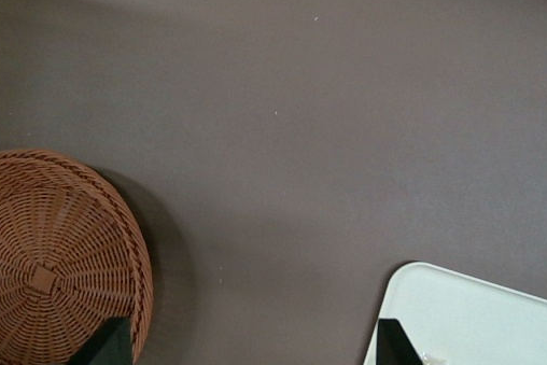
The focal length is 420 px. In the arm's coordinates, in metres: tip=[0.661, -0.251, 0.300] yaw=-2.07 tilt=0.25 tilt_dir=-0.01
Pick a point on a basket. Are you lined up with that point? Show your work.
Basket: pixel (39, 270)
Spot straight below the gripper: (308, 251)
Gap right in the picture ≈ -0.307 m
Gap up in the picture ≈ -0.018 m
Picture right, in the arm's axes = (cos(yaw), sin(yaw)) = (cos(-2.07), sin(-2.07)) = (-0.479, -0.878)
Picture up, in the arm's axes = (-sin(yaw), cos(yaw)) = (0.878, -0.479)
Move = gap right * picture right + gap up * picture up = -0.307 * (-0.479, -0.878) + (-0.018) * (0.878, -0.479) = (0.131, 0.278) m
Goal = tip + move = (0.661, -0.251) + (0.131, 0.278) = (0.792, 0.027) m
Length of the move = sqrt(0.131^2 + 0.278^2) = 0.307 m
Lined up (within 0.02 m)? 0.307 >= 0.02, so no
